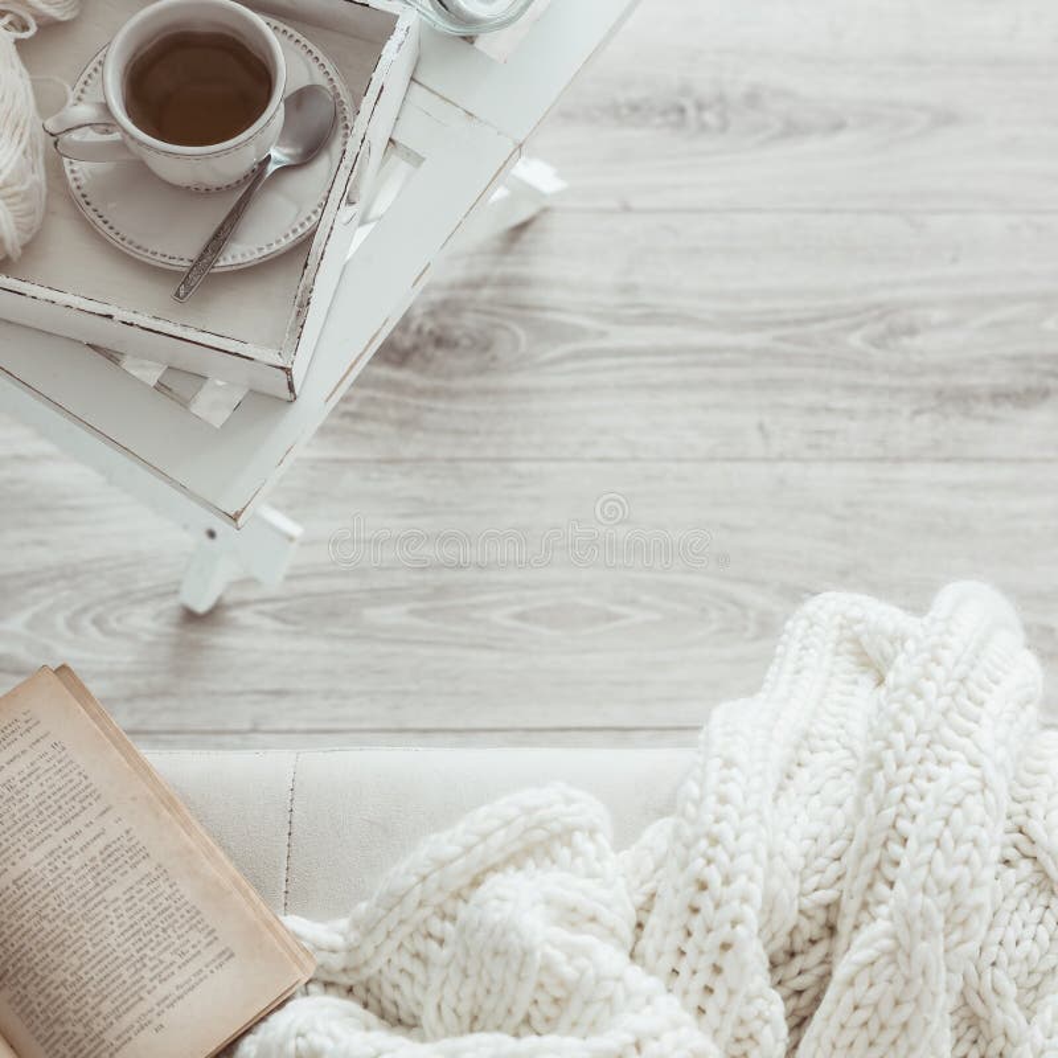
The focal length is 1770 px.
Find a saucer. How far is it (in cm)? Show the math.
Location: (196, 214)
Edges: (93, 225), (347, 140)
Size in pixels = sqrt((347 - 93)^2 + (225 - 140)^2) = 268 px
True size: about 14.4 cm
Distance from the camera = focal length * true size / size in pixels = 1770 * 14.4 / 268 = 95.1 cm
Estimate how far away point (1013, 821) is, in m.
0.936
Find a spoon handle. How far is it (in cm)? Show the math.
Location: (220, 237)
Edges: (177, 300), (269, 162)
Size in pixels = sqrt((269 - 177)^2 + (300 - 162)^2) = 166 px
True size: about 8.9 cm
Distance from the camera = focal length * true size / size in pixels = 1770 * 8.9 / 166 = 94.9 cm
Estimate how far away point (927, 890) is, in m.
0.893
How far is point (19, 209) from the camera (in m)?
0.925
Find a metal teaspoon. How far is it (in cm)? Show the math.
Location: (284, 154)
Edges: (176, 299), (327, 90)
Size in pixels = sqrt((327 - 176)^2 + (299 - 90)^2) = 258 px
True size: about 13.9 cm
Distance from the camera = focal length * true size / size in pixels = 1770 * 13.9 / 258 = 95.4 cm
